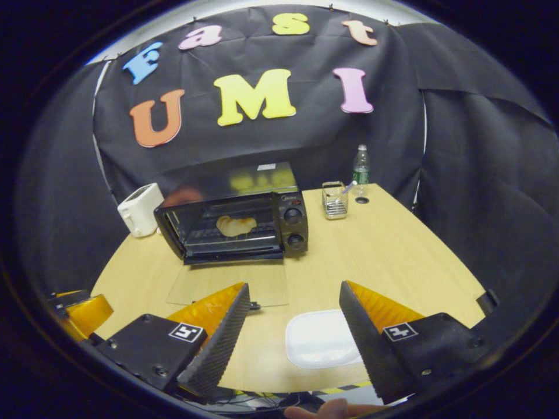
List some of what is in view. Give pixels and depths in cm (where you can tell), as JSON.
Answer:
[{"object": "wire basket", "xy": [334, 199]}, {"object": "bottle", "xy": [361, 164], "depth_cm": 66.5}, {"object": "oven", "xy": [236, 224], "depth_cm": 44.1}, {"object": "white plate", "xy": [320, 337], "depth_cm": 23.1}]

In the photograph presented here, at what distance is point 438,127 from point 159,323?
122.3 centimetres

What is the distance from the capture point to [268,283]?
0.368m

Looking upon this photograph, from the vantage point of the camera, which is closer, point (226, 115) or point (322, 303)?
point (322, 303)

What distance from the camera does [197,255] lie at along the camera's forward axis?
42.5cm

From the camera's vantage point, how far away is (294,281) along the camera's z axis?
0.364m

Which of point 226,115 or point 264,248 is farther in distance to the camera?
point 226,115

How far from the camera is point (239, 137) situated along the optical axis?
769mm

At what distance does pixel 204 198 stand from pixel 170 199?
0.329 feet

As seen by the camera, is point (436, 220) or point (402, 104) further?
point (436, 220)

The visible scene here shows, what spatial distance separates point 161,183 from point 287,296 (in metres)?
0.841

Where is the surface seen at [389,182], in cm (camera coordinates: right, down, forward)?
(62.6, -18.1, 92.1)

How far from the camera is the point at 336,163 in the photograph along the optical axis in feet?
2.812

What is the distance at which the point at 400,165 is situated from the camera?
87.0 centimetres

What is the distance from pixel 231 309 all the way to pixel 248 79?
3.060 feet

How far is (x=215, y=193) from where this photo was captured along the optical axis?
1.246ft

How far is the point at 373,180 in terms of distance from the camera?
0.910 m

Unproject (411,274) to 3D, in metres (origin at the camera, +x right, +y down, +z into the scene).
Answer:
(0.289, 0.163, 0.312)
